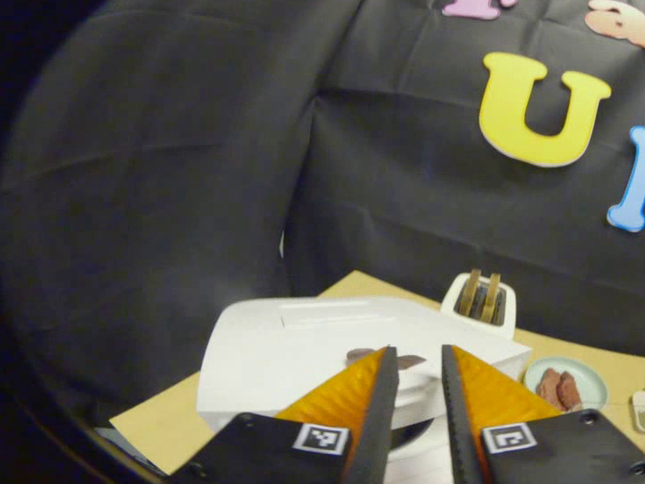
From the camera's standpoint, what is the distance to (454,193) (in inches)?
28.05

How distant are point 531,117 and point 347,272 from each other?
82.2 cm

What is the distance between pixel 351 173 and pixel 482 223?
0.447 metres

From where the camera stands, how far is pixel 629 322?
43.3 centimetres

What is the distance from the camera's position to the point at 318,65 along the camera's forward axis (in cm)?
79.4

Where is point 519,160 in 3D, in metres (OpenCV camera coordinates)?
(0.495, -0.244, 0.579)

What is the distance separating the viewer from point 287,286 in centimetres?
120.1

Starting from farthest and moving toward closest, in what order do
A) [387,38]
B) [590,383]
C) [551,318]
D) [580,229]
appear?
1. [387,38]
2. [551,318]
3. [580,229]
4. [590,383]

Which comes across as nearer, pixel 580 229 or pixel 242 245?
pixel 580 229

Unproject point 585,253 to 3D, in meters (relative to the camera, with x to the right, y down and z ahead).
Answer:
(0.677, 0.048, 0.513)

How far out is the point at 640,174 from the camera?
0.359 metres

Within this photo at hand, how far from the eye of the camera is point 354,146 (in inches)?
33.81

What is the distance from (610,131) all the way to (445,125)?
479mm

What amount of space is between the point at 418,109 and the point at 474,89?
0.590 feet

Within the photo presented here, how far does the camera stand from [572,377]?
38.4cm

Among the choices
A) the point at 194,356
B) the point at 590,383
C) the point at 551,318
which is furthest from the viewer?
the point at 194,356

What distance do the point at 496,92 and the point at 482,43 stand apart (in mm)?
209

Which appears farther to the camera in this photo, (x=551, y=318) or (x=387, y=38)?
(x=387, y=38)

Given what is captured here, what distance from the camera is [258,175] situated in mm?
854

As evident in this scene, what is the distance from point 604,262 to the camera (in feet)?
1.569

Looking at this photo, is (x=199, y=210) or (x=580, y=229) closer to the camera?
(x=580, y=229)

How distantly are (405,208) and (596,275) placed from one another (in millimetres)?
614

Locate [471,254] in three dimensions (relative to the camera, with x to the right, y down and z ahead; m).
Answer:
(0.417, 0.045, 0.729)
